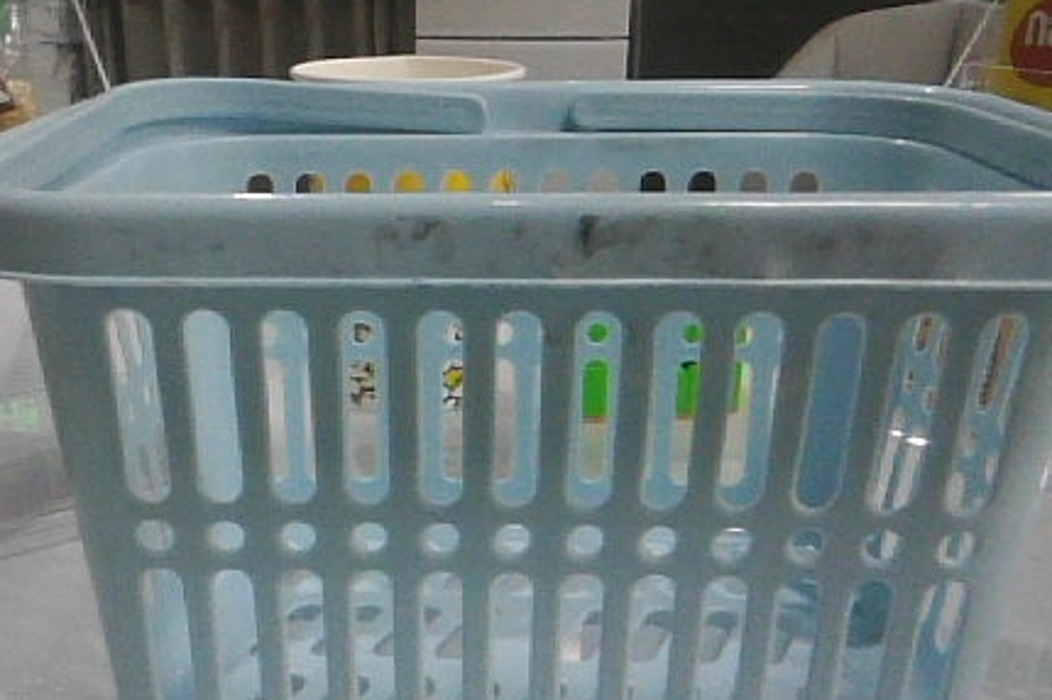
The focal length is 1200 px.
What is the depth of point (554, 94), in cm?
46.5
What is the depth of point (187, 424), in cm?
30.4
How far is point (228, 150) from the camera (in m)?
0.465
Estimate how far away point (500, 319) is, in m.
0.288
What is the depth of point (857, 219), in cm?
25.7
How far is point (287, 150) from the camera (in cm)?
46.6
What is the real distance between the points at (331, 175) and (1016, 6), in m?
0.400
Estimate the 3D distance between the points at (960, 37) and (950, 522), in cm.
156.2
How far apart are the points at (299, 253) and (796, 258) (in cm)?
10.8
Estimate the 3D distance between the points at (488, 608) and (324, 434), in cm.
6.6
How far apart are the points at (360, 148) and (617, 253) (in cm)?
23.1
